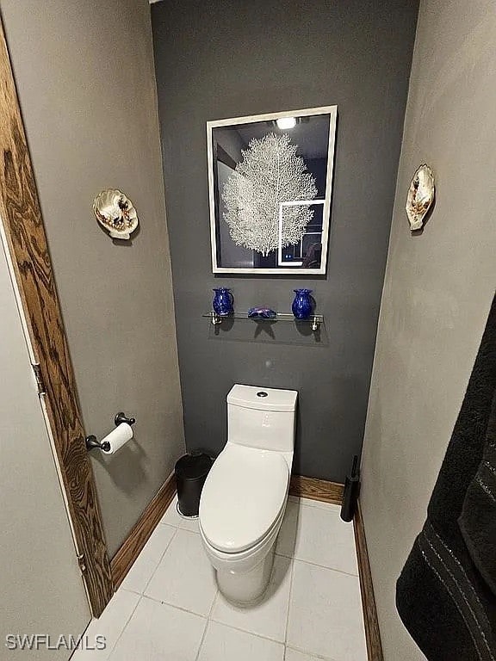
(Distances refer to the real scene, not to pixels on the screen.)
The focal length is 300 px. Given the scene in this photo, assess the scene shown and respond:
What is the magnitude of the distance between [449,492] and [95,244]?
1.22m

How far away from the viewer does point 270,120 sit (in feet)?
4.16

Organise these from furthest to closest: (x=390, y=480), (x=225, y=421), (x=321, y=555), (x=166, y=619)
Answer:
1. (x=225, y=421)
2. (x=321, y=555)
3. (x=166, y=619)
4. (x=390, y=480)

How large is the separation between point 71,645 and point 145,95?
7.19 feet

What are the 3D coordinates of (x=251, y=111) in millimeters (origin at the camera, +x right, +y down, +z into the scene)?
(13, -947, 1290)

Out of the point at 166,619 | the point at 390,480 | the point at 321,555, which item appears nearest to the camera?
the point at 390,480

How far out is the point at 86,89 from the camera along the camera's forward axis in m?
1.01

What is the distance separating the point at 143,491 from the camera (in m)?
1.52

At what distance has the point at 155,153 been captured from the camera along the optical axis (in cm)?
139

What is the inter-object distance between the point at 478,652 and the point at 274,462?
3.60 feet

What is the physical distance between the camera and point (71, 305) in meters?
1.03

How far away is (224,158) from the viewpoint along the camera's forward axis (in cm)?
136

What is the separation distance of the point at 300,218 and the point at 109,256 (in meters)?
0.83

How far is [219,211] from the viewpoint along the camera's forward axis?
56.2 inches

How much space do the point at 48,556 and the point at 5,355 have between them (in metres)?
0.70

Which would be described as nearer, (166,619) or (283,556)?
(166,619)

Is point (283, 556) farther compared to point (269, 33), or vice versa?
point (283, 556)

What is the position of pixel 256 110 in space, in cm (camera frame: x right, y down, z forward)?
(4, -95, 128)

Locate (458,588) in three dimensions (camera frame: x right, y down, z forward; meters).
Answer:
(0.29, 0.35, 0.41)

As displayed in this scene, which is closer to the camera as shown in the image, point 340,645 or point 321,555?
point 340,645

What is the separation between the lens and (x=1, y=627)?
84 cm

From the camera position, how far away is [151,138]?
1.35m

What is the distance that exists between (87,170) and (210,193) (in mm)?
536
